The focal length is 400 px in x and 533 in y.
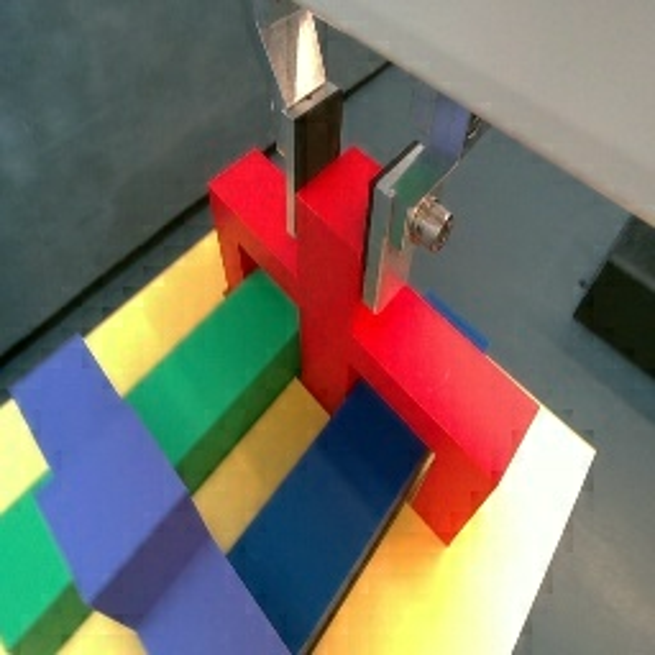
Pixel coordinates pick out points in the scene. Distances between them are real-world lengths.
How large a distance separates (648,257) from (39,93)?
459mm

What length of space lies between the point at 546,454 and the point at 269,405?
0.138 metres

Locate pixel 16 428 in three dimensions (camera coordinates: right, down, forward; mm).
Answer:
(-150, 36, 196)

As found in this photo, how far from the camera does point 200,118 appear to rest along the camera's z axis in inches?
13.33

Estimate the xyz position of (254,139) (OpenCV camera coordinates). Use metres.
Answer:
(-0.060, -0.132, 0.368)

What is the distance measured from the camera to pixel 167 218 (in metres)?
0.328

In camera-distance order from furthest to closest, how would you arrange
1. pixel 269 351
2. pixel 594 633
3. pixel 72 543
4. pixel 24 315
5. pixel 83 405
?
pixel 24 315 > pixel 594 633 > pixel 269 351 > pixel 83 405 > pixel 72 543

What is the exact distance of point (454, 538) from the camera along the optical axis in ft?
0.549

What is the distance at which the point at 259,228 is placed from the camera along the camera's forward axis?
0.588 feet

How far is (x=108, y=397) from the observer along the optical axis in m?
0.157

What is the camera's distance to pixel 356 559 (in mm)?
147

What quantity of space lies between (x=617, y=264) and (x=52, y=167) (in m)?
0.392

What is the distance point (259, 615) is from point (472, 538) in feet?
0.331

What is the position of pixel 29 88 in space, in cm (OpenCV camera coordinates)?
(-20.0, -12.5, 27.4)

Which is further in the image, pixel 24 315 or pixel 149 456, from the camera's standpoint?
pixel 24 315

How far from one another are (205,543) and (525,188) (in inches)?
14.38

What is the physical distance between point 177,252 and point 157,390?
168 mm

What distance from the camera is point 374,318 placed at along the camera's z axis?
0.515 feet

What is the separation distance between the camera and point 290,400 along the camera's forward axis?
206mm

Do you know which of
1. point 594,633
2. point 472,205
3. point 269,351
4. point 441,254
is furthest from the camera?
point 472,205

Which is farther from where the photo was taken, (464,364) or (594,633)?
(594,633)

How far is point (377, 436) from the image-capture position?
0.554 feet

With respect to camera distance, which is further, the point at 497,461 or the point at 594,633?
the point at 594,633
